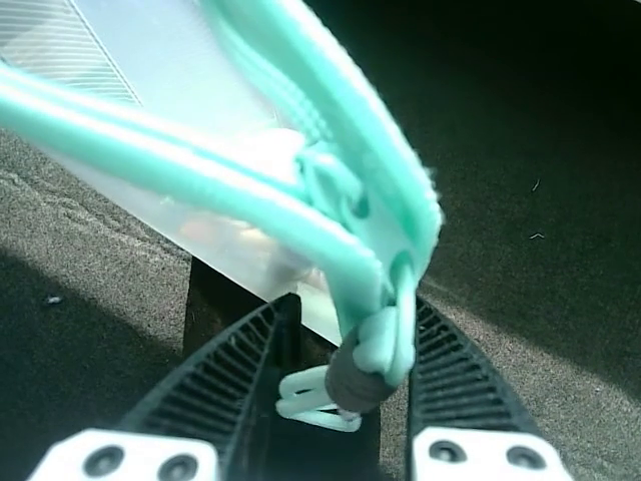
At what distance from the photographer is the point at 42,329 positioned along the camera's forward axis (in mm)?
260

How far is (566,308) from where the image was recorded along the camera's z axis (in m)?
0.260

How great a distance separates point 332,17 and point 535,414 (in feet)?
0.908

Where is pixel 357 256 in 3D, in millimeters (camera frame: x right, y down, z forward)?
(6, 3, 102)

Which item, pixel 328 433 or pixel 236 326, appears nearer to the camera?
pixel 236 326

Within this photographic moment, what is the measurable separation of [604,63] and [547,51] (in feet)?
0.124

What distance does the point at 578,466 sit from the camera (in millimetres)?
239

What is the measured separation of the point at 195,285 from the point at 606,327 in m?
0.236

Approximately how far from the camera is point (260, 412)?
101 mm

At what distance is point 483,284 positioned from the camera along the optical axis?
0.263 meters

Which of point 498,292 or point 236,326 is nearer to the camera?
point 236,326

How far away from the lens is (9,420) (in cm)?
24.8

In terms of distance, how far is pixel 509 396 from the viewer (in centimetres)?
9.2

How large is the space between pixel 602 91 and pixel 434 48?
0.112 m

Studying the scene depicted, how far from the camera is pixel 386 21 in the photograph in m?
0.308

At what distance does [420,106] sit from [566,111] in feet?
0.305

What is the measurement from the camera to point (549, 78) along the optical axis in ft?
0.970

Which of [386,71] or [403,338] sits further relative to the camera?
[386,71]

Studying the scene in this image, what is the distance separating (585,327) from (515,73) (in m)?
0.165

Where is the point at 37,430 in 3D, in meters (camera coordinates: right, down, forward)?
(-0.161, 0.104, 0.247)

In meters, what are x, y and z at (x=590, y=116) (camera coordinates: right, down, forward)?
(0.164, -0.079, 0.289)
